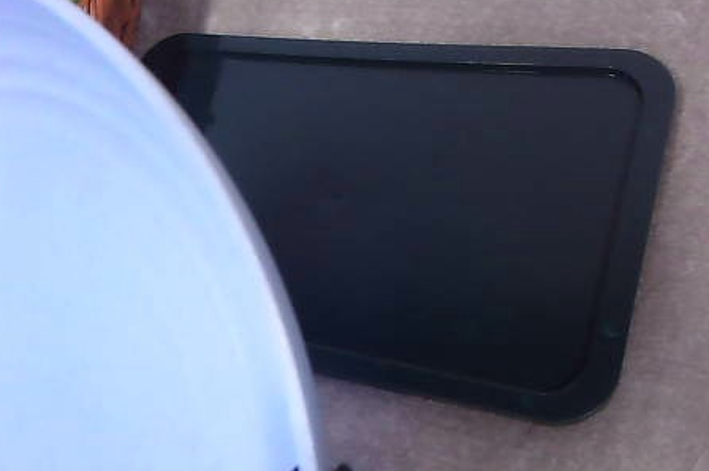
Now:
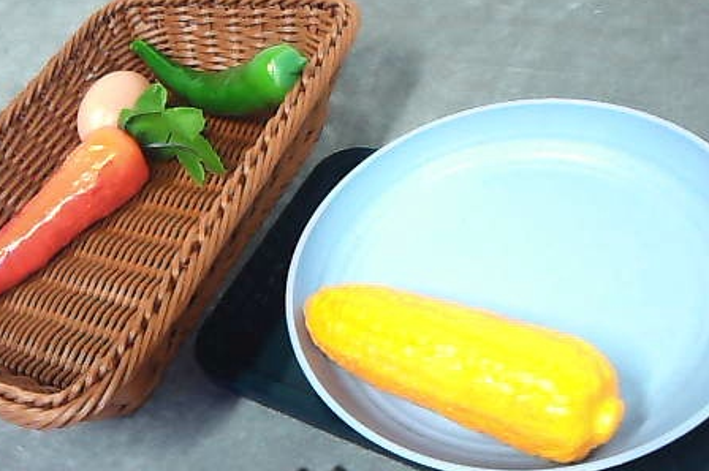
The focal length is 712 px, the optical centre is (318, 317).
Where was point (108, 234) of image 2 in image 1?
out of view
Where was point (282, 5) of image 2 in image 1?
out of view
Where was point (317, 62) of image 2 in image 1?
out of view
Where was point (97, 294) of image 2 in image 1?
out of view
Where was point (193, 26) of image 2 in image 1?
out of view
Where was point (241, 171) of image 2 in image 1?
hidden
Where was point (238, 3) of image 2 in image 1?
out of view
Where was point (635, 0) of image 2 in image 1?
out of view
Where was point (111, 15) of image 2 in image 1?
out of view
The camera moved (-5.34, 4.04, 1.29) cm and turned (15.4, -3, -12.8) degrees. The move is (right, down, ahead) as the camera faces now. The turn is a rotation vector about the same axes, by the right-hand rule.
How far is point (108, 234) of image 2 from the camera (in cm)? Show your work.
In image 1: out of view, so can't triangulate
Depth by eye: about 40.9 cm
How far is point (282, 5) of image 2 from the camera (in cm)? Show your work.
In image 1: out of view, so can't triangulate
Depth by eye: about 41.6 cm
